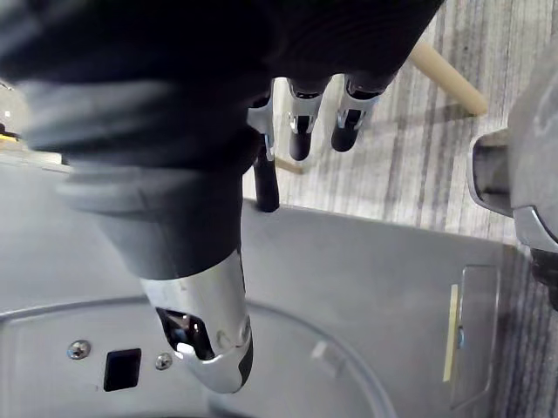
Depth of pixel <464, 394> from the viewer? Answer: approximately 10.7 in
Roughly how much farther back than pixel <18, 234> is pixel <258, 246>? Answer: approximately 2.0 in
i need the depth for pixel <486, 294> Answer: approximately 11.6 in
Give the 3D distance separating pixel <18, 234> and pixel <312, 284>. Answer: approximately 5.4 in
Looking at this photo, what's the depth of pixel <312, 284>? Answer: approximately 6.3 in
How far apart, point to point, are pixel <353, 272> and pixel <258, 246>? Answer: approximately 3.1 in
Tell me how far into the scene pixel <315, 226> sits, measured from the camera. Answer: approximately 6.4 in
